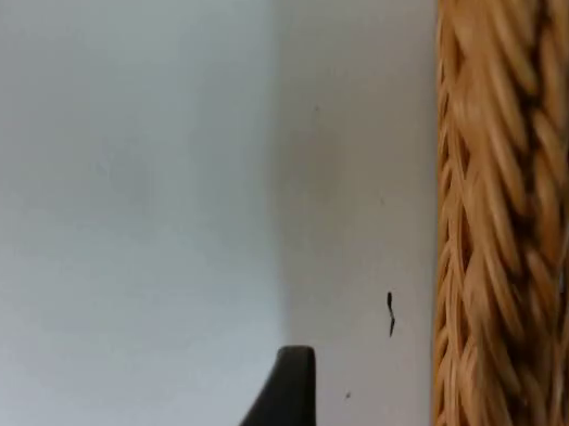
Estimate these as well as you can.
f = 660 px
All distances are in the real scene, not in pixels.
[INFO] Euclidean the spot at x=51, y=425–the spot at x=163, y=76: 0.095 m.
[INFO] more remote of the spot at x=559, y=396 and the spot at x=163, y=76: The spot at x=559, y=396.
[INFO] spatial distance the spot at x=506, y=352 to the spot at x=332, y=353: 0.067 m.
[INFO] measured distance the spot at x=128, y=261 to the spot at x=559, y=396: 0.131 m.
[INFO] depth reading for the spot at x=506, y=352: 0.135 m.
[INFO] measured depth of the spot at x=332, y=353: 0.192 m.
